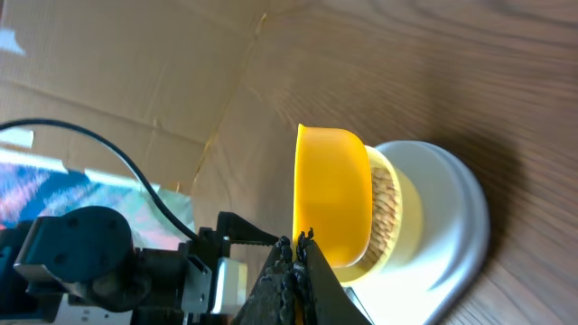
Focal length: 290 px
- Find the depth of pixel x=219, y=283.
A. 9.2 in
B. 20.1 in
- A.
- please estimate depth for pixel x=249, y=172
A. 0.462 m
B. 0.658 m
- B.
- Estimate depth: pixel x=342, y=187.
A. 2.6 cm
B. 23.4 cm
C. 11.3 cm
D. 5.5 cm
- C.
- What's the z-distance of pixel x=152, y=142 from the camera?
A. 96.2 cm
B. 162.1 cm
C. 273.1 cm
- A.
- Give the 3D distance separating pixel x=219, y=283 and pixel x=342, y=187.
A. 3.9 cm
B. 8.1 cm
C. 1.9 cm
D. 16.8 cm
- D.
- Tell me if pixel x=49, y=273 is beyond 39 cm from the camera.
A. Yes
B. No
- B.
